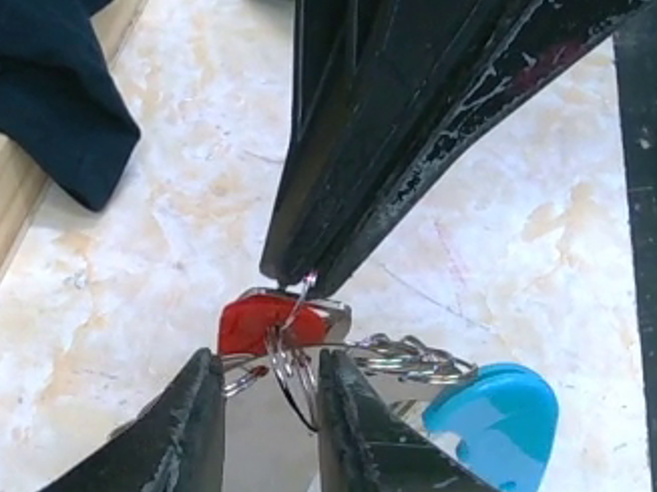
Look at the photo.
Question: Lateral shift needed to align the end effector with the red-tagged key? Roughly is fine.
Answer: 1 centimetre to the right

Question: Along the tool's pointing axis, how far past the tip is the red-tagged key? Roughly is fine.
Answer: 1 centimetre

